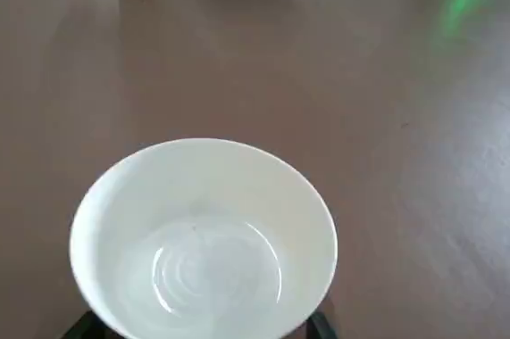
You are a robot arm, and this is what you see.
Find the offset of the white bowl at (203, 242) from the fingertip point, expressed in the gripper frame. 0.4 centimeters to the left, 2.7 centimeters up and 3.0 centimeters forward.
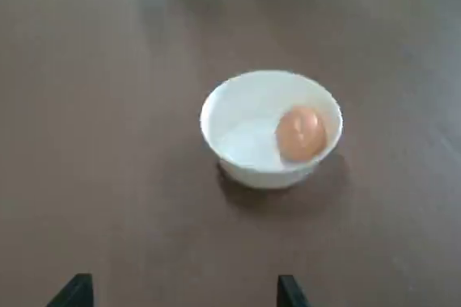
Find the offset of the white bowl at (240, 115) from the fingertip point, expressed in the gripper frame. 4.0 centimeters to the right, 9.0 centimeters up and 14.8 centimeters forward.
